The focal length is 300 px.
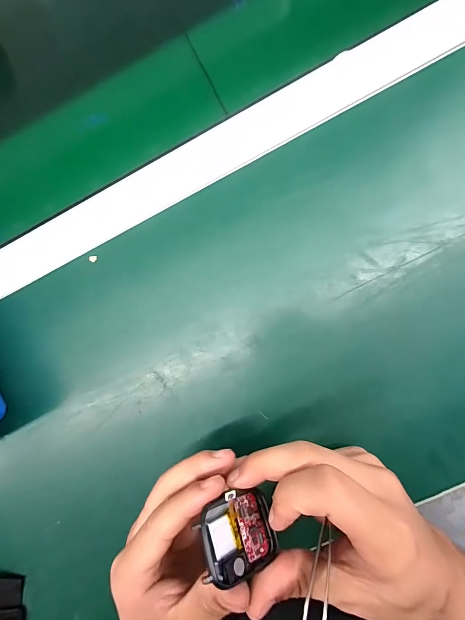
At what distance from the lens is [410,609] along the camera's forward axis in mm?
155

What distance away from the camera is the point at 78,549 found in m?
0.266

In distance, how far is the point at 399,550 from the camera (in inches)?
5.64

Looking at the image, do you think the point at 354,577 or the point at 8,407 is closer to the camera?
the point at 354,577

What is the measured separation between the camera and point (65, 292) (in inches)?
10.74

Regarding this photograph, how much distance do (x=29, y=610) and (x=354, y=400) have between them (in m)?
0.326

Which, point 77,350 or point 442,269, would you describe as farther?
point 77,350

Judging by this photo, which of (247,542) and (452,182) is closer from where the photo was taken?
(247,542)

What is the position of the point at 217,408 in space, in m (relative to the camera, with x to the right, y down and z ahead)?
(-0.013, 0.082, 0.254)

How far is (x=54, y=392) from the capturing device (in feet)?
0.896

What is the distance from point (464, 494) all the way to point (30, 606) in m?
1.095

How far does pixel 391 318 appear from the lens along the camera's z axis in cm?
23.9

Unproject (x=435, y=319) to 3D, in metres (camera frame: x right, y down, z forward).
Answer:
(0.161, 0.007, 0.241)

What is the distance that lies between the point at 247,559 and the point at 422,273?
8.94 inches

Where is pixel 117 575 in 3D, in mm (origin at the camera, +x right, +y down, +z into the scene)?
(-67, 156, 178)

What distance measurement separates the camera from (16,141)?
0.295 m

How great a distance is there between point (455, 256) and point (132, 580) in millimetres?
309

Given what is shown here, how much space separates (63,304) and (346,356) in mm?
248

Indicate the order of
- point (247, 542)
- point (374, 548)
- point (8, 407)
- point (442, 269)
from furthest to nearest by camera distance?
1. point (8, 407)
2. point (442, 269)
3. point (247, 542)
4. point (374, 548)

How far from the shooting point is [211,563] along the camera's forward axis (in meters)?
0.153

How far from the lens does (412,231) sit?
238 millimetres

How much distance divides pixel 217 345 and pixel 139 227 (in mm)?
125

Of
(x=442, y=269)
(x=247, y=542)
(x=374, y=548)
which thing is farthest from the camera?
(x=442, y=269)
